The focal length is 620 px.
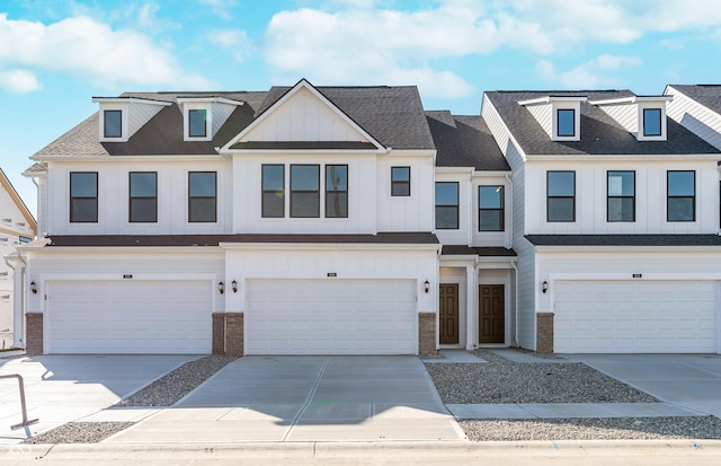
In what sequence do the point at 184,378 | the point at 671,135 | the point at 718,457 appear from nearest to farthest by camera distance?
the point at 718,457
the point at 184,378
the point at 671,135

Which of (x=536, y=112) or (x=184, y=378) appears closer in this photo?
(x=184, y=378)

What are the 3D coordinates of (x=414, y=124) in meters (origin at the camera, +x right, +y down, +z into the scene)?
(1.77, -3.58, 20.61)

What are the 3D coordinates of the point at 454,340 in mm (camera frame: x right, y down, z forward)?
(3185, 3624, 21109)

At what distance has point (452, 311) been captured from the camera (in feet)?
69.7

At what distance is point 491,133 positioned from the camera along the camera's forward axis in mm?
23969

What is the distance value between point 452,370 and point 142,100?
14.0 meters

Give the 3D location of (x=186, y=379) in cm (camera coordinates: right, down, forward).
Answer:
(-407, 342, 1456)

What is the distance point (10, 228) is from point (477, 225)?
21183 mm

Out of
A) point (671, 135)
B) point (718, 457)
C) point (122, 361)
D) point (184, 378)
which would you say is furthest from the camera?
point (671, 135)

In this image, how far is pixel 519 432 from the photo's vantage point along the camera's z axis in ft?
30.9

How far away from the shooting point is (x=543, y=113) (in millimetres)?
21594

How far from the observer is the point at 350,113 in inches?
851

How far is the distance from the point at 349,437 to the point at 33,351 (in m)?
13.5

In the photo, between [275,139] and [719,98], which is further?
[719,98]

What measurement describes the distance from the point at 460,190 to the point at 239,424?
42.8 feet

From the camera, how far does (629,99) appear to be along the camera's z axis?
69.2ft

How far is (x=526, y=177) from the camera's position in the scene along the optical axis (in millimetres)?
19953

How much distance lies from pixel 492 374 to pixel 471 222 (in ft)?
24.7

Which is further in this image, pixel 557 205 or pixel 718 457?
pixel 557 205

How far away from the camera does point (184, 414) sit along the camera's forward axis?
11070 mm

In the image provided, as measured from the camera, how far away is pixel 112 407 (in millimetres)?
11836

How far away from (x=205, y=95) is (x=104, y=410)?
601 inches
